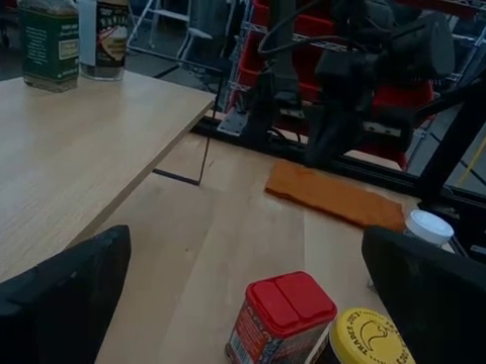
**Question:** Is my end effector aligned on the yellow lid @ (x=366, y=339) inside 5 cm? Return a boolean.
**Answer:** false

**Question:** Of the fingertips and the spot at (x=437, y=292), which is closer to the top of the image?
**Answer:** the fingertips

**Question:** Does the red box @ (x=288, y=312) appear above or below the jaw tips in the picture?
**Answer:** below

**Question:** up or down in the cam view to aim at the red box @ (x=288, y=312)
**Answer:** down

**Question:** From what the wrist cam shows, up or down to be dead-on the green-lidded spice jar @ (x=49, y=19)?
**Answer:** up

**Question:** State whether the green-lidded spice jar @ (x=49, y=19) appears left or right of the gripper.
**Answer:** left

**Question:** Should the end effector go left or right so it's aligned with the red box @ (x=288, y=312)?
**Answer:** right

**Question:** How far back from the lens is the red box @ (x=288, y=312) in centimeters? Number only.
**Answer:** 23.8

